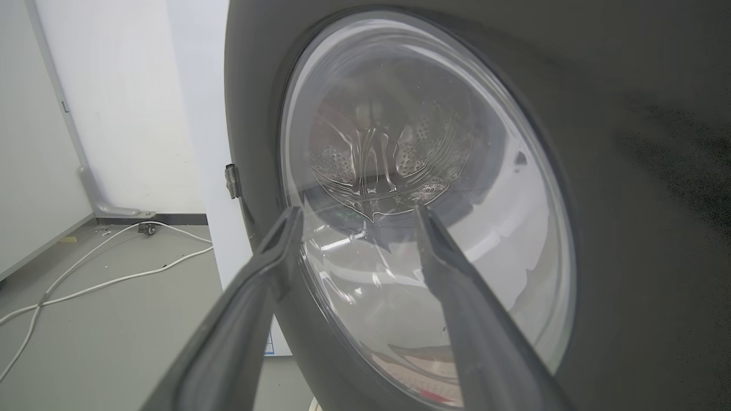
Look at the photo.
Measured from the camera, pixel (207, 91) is 36.5 cm away.
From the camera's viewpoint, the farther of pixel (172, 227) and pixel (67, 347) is pixel (172, 227).
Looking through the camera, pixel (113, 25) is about 77.7 cm away.
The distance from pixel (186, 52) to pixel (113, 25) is 74.0 cm.
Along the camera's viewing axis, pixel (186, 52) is 34.5 cm out.
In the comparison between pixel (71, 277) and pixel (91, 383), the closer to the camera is pixel (91, 383).
